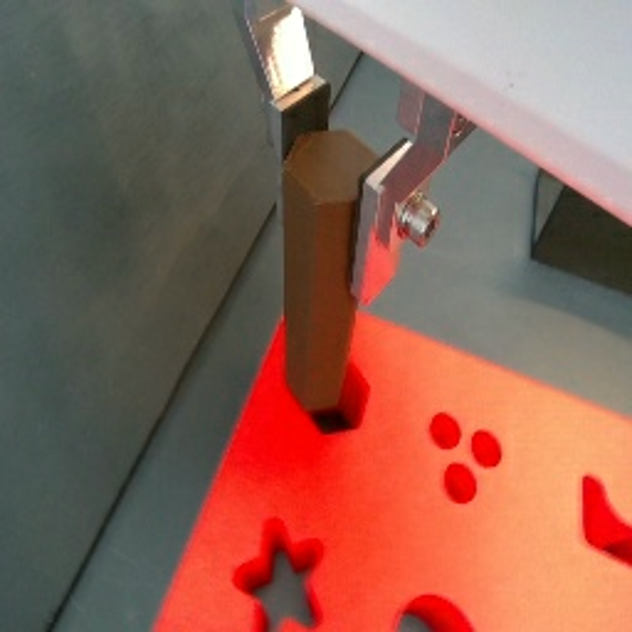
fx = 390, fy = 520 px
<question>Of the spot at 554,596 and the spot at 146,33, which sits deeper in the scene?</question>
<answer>the spot at 146,33</answer>
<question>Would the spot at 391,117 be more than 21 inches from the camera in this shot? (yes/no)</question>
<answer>no</answer>
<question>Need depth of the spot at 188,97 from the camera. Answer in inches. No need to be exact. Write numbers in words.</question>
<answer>eleven inches</answer>
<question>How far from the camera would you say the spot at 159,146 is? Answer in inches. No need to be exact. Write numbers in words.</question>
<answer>ten inches</answer>
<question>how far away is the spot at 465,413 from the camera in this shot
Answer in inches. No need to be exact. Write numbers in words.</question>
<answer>eight inches</answer>
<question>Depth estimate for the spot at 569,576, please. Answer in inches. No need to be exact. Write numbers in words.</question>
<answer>six inches</answer>
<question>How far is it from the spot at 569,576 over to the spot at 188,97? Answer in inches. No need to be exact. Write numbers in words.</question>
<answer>twelve inches</answer>
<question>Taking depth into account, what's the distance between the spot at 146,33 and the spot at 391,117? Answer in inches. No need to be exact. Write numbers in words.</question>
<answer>nine inches</answer>
